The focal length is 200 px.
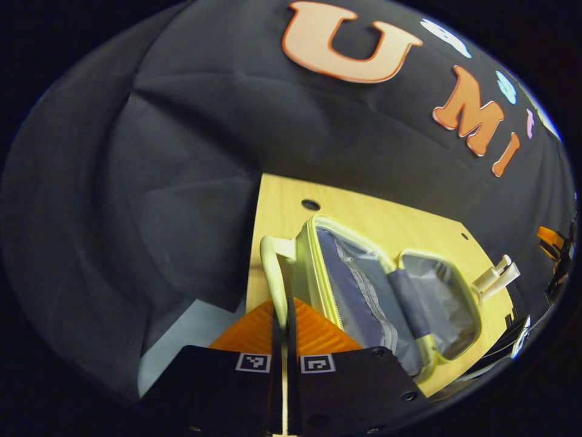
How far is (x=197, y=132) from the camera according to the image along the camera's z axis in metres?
0.43

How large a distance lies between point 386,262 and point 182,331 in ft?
3.15

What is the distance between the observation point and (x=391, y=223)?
57.8 centimetres

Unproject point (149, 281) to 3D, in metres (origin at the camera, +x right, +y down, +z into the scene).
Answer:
(-0.539, 0.272, 0.559)

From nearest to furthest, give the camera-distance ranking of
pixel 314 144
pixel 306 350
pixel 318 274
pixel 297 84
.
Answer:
pixel 306 350 < pixel 318 274 < pixel 297 84 < pixel 314 144

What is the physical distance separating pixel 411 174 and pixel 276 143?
481 millimetres

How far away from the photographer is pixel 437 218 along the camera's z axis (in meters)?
0.73

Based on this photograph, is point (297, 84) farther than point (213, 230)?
No

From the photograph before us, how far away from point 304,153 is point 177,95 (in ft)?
1.33

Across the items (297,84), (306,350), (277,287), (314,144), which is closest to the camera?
(306,350)

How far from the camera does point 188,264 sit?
63.7 cm

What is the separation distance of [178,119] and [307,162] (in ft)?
1.32

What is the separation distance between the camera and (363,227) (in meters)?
0.51

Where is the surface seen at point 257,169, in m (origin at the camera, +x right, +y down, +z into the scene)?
(-0.105, -0.175, 0.586)

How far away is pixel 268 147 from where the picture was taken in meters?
0.52

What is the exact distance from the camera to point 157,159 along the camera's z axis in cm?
39.9

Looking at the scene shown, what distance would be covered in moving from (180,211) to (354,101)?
1.989ft

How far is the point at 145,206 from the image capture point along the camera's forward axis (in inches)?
17.33

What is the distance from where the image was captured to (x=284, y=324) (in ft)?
0.34

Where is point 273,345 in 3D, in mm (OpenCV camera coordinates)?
(-8, 72, 77)

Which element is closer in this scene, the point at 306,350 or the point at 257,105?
the point at 306,350

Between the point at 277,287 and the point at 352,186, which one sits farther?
the point at 352,186

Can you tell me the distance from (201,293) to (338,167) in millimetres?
805
